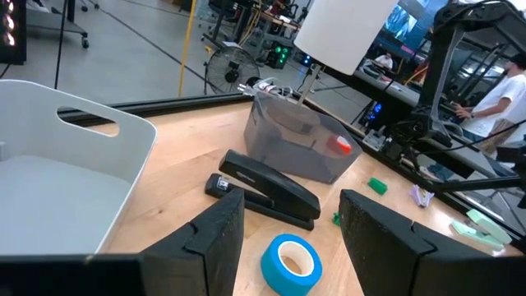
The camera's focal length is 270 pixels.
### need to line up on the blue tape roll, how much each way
right 1.6 centimeters; down 15.3 centimeters

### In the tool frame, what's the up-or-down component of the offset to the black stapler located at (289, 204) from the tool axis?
down 12.9 centimeters

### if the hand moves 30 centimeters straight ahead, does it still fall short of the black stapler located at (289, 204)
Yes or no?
no

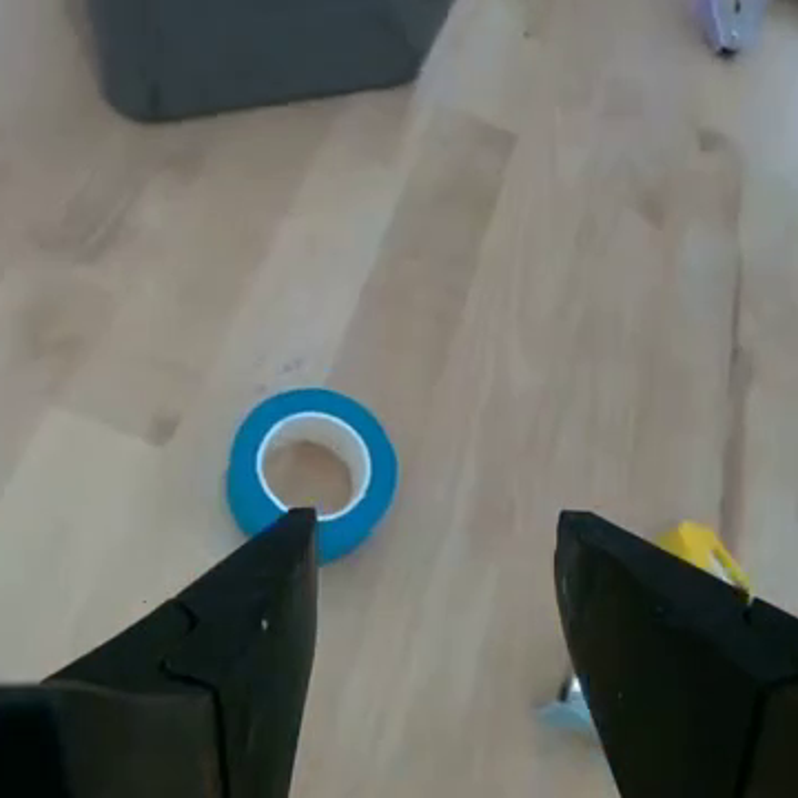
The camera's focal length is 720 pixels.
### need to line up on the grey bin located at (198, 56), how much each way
left 8.7 centimeters; up 9.4 centimeters

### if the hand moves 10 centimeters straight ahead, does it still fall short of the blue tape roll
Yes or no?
yes

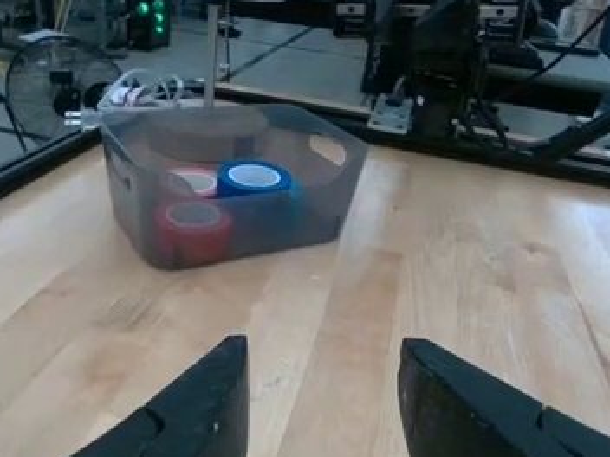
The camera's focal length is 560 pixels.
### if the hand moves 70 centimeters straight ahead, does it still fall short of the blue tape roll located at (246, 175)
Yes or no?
no

